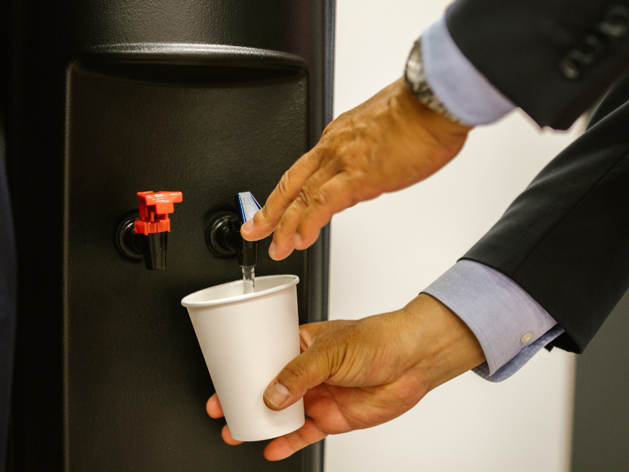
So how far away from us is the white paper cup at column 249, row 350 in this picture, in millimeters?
~570 mm

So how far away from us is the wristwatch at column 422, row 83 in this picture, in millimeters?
~475 mm

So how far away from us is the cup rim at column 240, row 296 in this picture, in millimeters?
~544 mm

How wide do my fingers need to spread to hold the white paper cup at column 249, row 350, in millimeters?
~70 mm

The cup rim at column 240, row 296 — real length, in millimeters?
~84 mm

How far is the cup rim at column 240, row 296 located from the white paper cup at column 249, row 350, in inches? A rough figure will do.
~2 in

